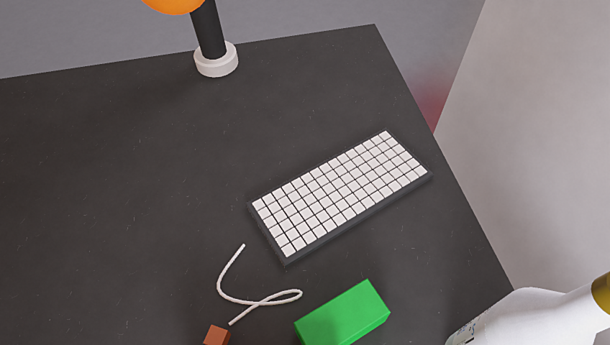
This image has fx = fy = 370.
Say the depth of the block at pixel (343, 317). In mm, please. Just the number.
472
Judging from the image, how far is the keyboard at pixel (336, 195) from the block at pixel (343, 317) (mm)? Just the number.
207
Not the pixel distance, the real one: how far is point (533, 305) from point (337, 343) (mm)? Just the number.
229
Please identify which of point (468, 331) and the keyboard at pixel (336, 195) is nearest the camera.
point (468, 331)
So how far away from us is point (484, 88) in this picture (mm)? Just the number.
1008
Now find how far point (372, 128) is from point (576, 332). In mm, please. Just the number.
492
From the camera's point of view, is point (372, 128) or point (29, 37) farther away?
point (29, 37)
